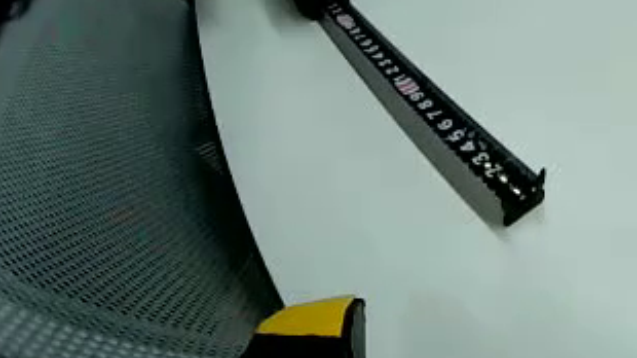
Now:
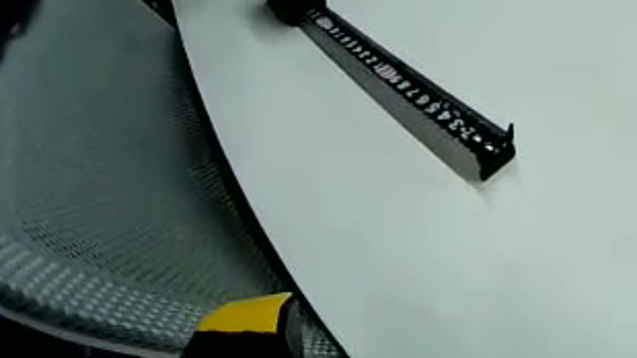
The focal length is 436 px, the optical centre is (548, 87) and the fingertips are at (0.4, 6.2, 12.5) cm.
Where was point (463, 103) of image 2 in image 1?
[490, 136]
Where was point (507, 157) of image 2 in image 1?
[534, 203]
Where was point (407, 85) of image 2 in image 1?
[429, 105]
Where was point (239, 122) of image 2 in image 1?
[247, 125]
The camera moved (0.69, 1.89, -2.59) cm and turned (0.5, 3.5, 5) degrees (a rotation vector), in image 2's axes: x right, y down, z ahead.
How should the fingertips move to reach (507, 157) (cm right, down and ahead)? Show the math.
Same point in image 1: (534, 203)
Lens distortion: small
Corrected for the turn = (534, 203) rotated by (-0.5, -3.5, -5) degrees = (518, 209)
Disparity in y = 209 − 157 = 52 px
Pixels from centre = 209 − 87 = 122 px
Depth = (focal length × move down − pixels from centre × move ahead) / disparity = (436 × 1.89 − 122 × (-2.59)) / 52 = (824.04 − (-315.98)) / 52 = 1140.02 / 52 = 21.9 cm
Right of the camera = (x − centre x) × depth / focal length = (507 − 548) × 21.9 / 436 = -2.1 cm
Down from the camera = (y − centre y) × depth / focal length = (157 − 87) × 21.9 / 436 = 3.5 cm
Offset = (right, down, depth) − fingertips = (-2.1, 3.5, 21.9) − (0.4, 6.2, 12.5) = (-2.5, -2.7, 9.4) cm
Between the fingers? no
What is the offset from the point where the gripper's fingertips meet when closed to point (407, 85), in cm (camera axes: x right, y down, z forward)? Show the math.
Same point in image 1: (429, 105)
Lens distortion: small
Corrected for the turn = (429, 105) rotated by (-0.5, -3.5, -5) degrees = (402, 121)
Disparity in y = 121 − 85 = 36 px
Pixels from centre = 121 − 87 = 34 px
Depth = (focal length × move down − pixels from centre × move ahead) / disparity = (436 × 1.89 − 34 × (-2.59)) / 36 = (824.04 − (-88.06)) / 36 = 912.1 / 36 = 25.3 cm
Right of the camera ≈ -8.5 cm
Down from the camera ≈ -0.2 cm
Offset = (right, down, depth) − fingertips = (-8.5, -0.2, 25.3) − (0.4, 6.2, 12.5) = (-8.9, -6.4, 12.8) cm
Between the fingers? no
